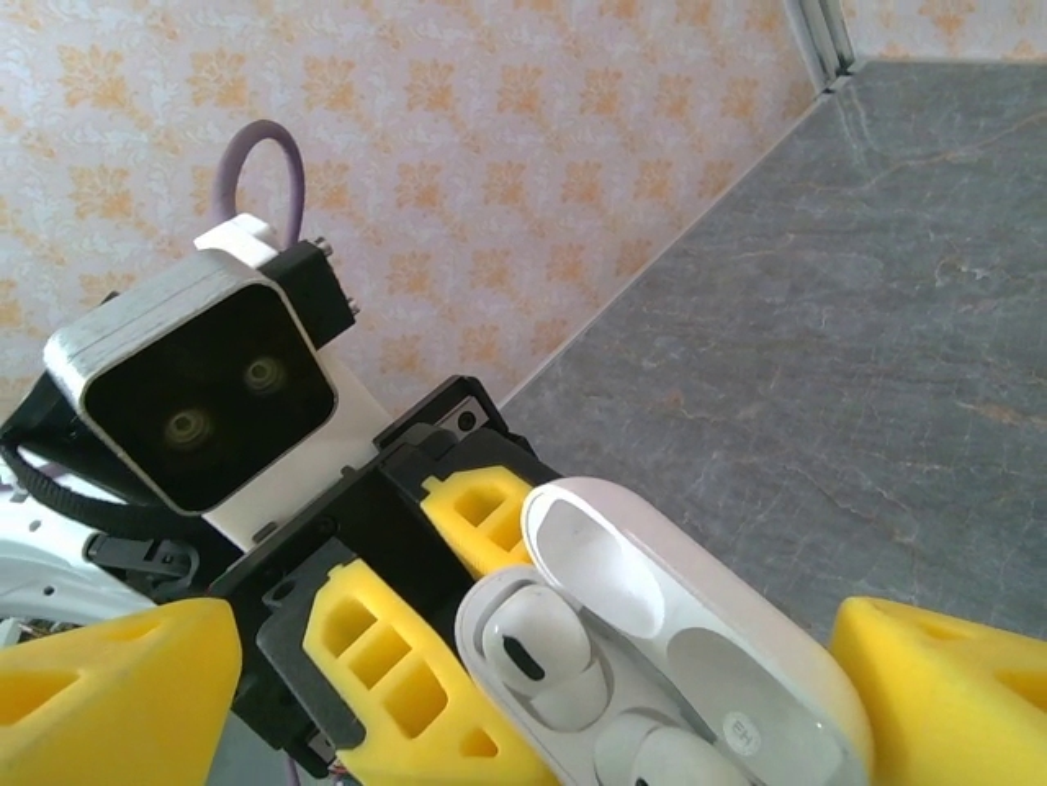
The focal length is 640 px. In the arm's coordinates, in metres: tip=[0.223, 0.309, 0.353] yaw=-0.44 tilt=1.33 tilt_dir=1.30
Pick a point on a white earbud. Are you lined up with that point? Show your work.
White earbud: at (535, 642)
Where the gripper would land if it went straight down: (538, 632)
Offset right in the image ≈ 0.000 m
Offset up in the image ≈ -0.001 m
Image right, in the arm's axes = (cos(yaw), sin(yaw)) = (cos(-0.44), sin(-0.44)) = (0.905, -0.426)
Image up, in the arm's axes = (-sin(yaw), cos(yaw)) = (0.426, 0.905)
Move = offset right × image right + offset up × image up = 0.000 × (0.905, -0.426) + (-0.001) × (0.426, 0.905) = (0.000, -0.001) m
New position = tip + move = (0.223, 0.309) + (0.000, -0.001) = (0.223, 0.308) m
Length of the move = √(0.000² + (-0.001)²) = 0.001 m
Lined up (within 0.02 m)? 0.001 < 0.02, so yes
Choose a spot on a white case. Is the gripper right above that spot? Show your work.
White case: at (779, 708)
Where the gripper would land if it went straight down: (538, 632)
Offset right in the image ≈ 0.028 m
Offset up in the image ≈ -0.013 m
Image right, in the arm's axes = (cos(yaw), sin(yaw)) = (cos(-0.44), sin(-0.44)) = (0.905, -0.426)
Image up, in the arm's axes = (-sin(yaw), cos(yaw)) = (0.426, 0.905)
Move = offset right × image right + offset up × image up = 0.028 × (0.905, -0.426) + (-0.013) × (0.426, 0.905) = (0.020, -0.024) m
New position = tip + move = (0.223, 0.309) + (0.020, -0.024) = (0.243, 0.285) m
Length of the move = √(0.020² + (-0.024)²) = 0.031 m
Lined up (within 0.02 m)? 0.031 ≥ 0.02, so no
